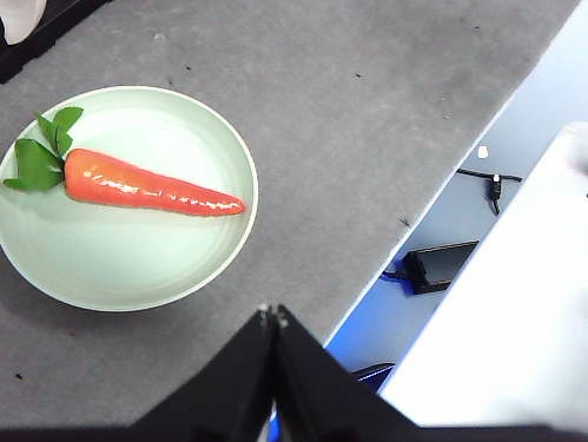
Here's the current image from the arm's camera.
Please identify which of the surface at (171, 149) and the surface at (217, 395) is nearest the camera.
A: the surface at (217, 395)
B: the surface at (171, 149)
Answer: A: the surface at (217, 395)
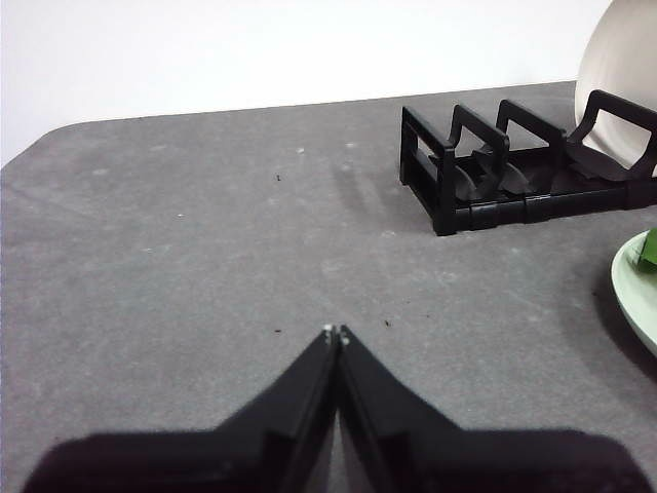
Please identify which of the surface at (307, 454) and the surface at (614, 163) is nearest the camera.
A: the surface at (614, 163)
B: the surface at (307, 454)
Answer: B: the surface at (307, 454)
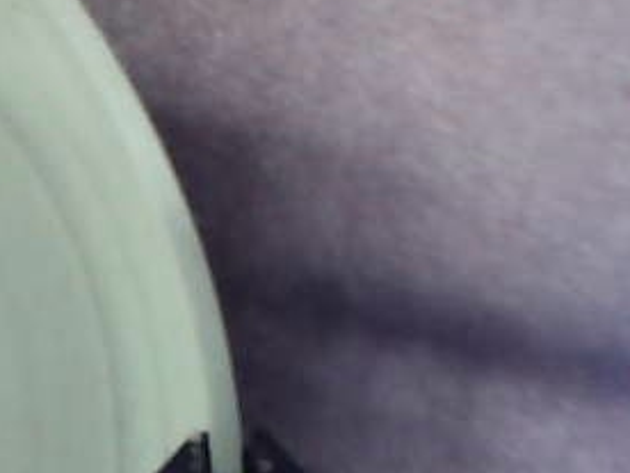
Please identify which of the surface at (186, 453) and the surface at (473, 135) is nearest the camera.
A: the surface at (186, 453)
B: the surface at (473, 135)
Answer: A: the surface at (186, 453)
